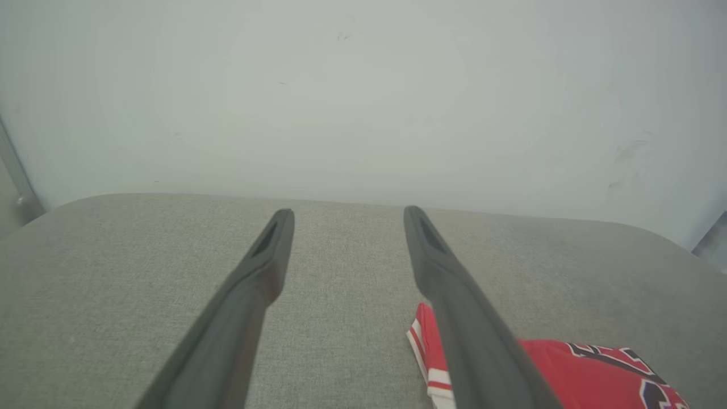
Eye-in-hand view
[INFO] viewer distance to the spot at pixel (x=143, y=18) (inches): 18.6
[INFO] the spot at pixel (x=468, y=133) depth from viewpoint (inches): 24.3
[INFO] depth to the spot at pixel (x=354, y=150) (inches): 24.1
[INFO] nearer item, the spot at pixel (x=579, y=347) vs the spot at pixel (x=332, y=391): spot at pixel (x=332, y=391)
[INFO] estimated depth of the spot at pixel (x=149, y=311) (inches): 9.7
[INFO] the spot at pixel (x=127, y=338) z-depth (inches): 8.7
